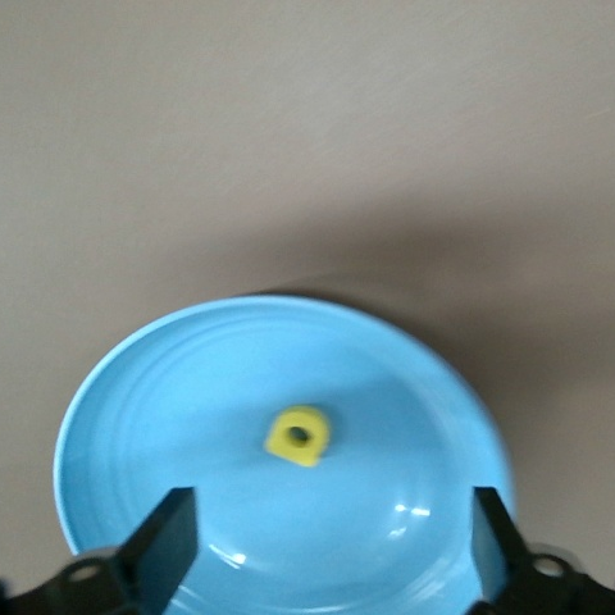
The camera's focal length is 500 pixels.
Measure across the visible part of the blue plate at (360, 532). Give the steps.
Actual size: about 18.8 cm
Edge pixels: (55, 455), (505, 455)
Size in the image = 505 - 55 = 450 px
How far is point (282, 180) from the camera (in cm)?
19.9
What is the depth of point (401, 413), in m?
0.218
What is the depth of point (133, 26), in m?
0.184
